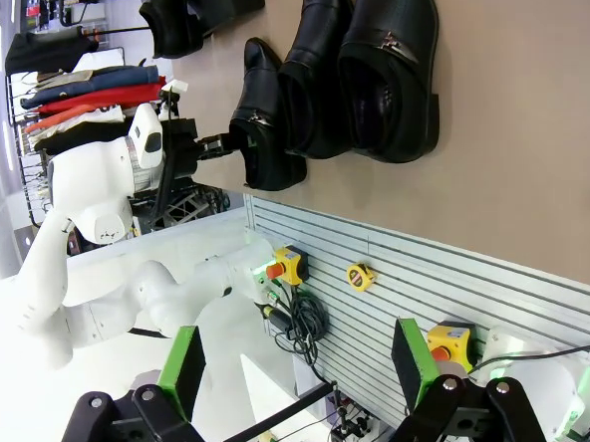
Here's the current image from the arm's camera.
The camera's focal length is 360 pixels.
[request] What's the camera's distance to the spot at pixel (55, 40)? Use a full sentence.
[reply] The spot at pixel (55, 40) appears at a camera distance of 156.5 centimeters.
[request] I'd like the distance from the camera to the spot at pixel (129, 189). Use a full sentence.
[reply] Seen from the camera, the spot at pixel (129, 189) lies at a depth of 48.0 centimeters.
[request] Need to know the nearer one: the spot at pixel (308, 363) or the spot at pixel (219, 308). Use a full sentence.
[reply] Of the spot at pixel (308, 363) and the spot at pixel (219, 308), the shallower in depth is the spot at pixel (308, 363).
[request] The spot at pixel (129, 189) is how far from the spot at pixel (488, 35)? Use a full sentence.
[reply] The direct distance between the spot at pixel (488, 35) and the spot at pixel (129, 189) works out to 49.2 centimeters.
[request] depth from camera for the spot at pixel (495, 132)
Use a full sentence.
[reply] Seen from the camera, the spot at pixel (495, 132) lies at a depth of 32.9 centimeters.
